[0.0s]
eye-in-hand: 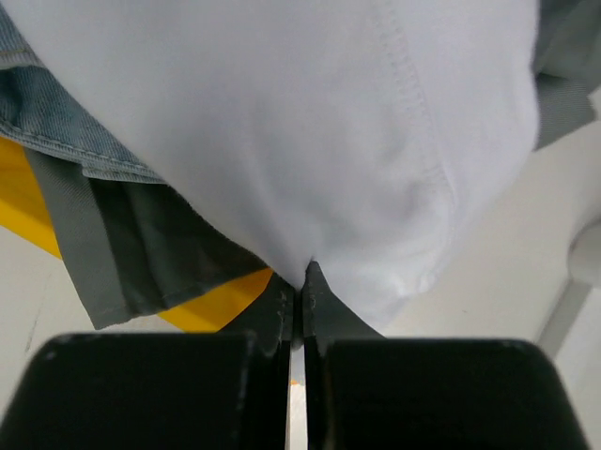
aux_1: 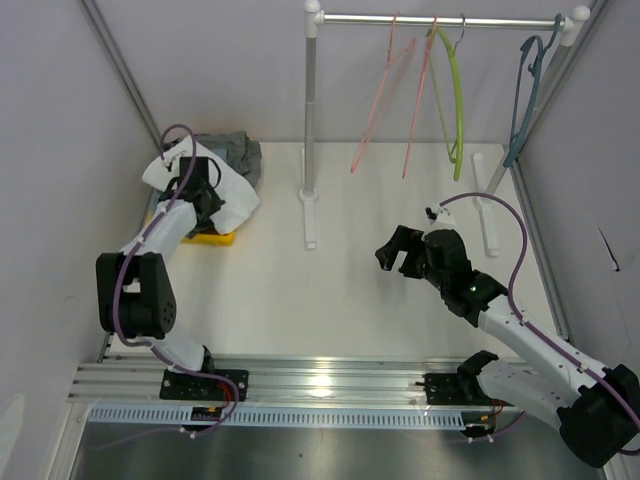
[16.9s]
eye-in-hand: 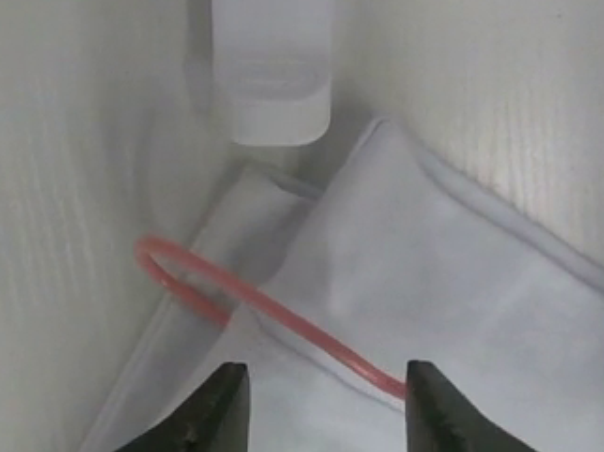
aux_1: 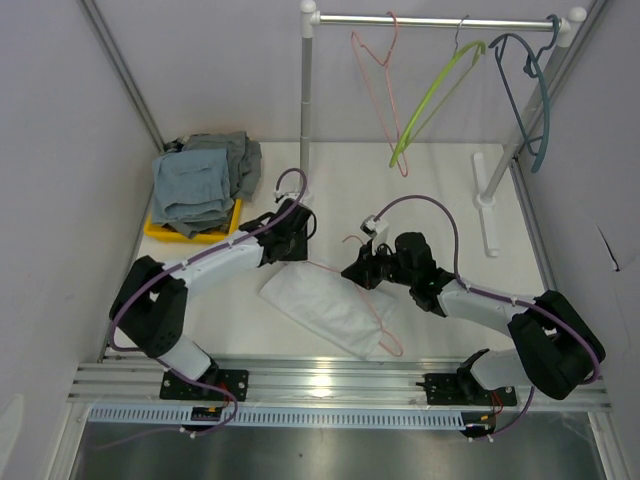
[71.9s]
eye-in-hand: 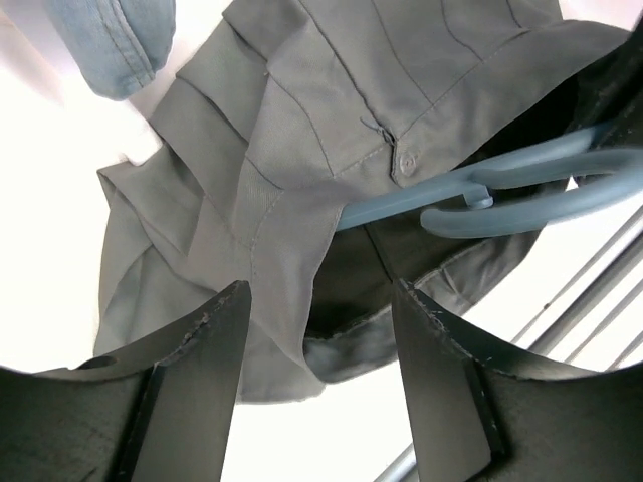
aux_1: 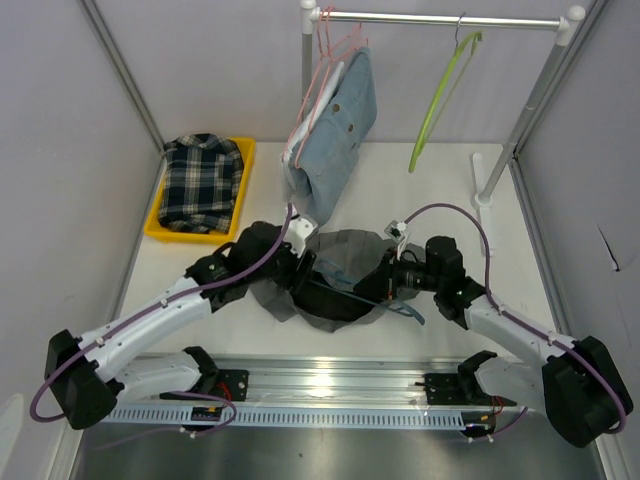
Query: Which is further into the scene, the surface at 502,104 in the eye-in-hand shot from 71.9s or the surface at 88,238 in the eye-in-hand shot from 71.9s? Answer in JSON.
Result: {"value": "surface at 88,238 in the eye-in-hand shot from 71.9s"}
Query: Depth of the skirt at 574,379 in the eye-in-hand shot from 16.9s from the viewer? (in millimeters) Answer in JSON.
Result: {"value_mm": 209}
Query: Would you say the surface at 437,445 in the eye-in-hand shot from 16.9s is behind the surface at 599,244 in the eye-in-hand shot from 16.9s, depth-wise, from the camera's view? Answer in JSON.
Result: {"value": false}
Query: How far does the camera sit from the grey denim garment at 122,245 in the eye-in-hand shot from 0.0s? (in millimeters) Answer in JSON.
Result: {"value_mm": 165}
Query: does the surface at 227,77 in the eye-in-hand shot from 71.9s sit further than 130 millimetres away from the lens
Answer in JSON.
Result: {"value": true}
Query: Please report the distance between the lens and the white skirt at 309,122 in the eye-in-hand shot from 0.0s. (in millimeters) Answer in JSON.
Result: {"value_mm": 133}
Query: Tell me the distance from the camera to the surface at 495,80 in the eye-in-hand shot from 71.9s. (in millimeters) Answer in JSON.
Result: {"value_mm": 227}
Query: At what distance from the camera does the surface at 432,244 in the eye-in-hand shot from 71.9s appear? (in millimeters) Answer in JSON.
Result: {"value_mm": 280}
